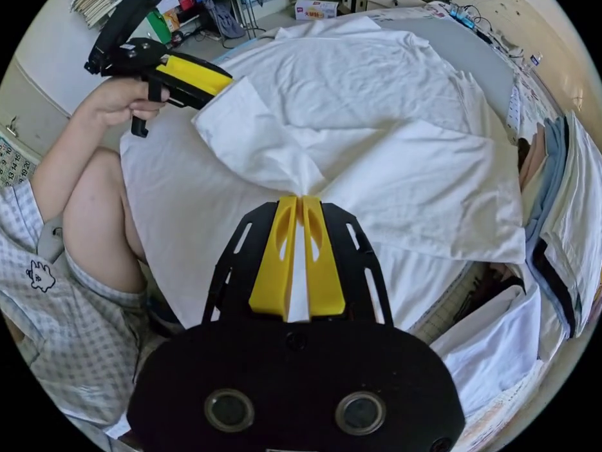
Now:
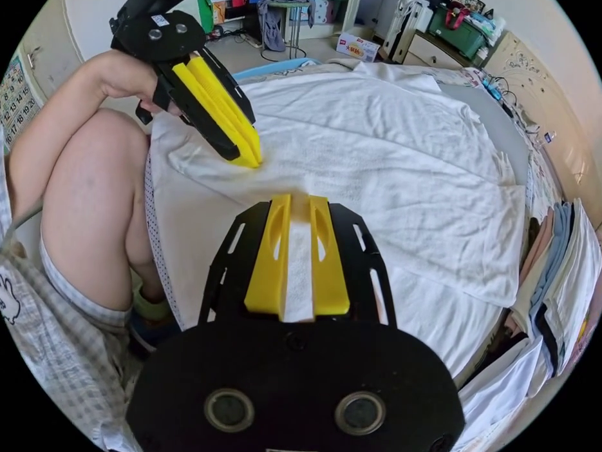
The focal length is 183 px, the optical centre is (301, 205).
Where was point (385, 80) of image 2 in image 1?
[307, 38]
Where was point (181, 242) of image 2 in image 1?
[144, 218]
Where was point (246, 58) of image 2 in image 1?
[212, 52]
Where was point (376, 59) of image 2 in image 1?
[338, 16]
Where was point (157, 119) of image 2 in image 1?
[125, 141]
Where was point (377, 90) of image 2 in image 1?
[293, 51]
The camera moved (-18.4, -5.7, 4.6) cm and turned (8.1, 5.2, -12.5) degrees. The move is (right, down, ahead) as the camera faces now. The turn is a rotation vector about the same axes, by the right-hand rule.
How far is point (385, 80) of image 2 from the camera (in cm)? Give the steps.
Same point in image 1: (307, 38)
Lens distortion: too large to triangulate
Depth by eye ~ 46.5 cm
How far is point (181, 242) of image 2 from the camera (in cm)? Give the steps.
Same point in image 1: (144, 218)
Lens distortion: too large to triangulate
Depth by eye ~ 21.3 cm
